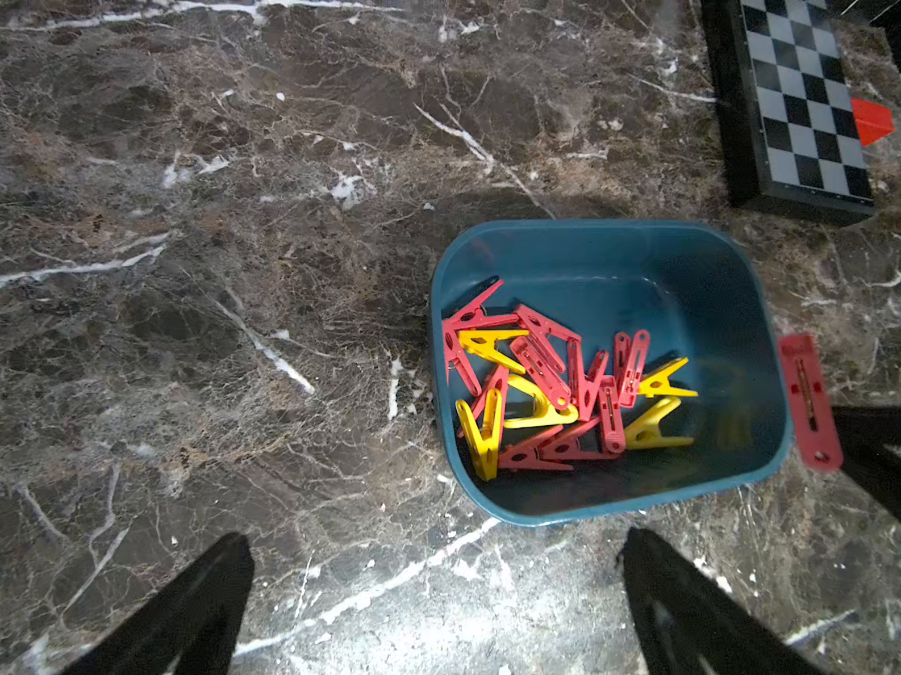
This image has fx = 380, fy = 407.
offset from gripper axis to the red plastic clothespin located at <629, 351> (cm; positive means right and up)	[15.4, -6.0]
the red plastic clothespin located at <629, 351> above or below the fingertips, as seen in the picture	above
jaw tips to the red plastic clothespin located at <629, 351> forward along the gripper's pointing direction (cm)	19.7
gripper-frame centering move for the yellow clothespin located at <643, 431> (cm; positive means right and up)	[16.1, -10.7]
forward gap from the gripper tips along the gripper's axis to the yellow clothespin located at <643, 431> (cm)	16.4
